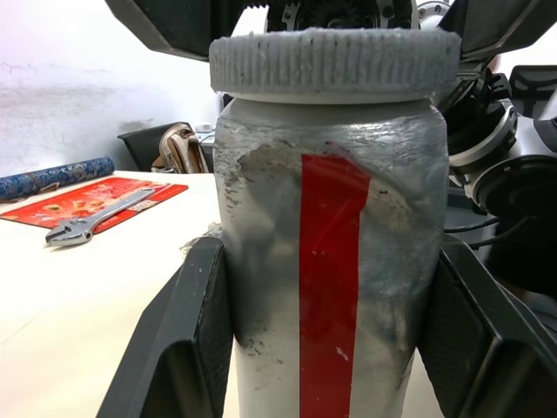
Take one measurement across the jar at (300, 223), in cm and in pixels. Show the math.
Actual size ~ 4.5 cm
Endpoints: (222, 223), (442, 223)
Size in pixels = 442 - 222 = 220 px
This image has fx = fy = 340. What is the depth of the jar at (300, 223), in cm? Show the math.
Depth = focal length * actual size / size in pixels = 340 * 4.5 / 220 = 7.0 cm
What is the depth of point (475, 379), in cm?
6.0
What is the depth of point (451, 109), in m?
0.235
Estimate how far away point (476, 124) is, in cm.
23.8
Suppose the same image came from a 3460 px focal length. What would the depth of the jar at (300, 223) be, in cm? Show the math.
Depth = focal length * actual size / size in pixels = 3460 * 4.5 / 220 = 70.8 cm
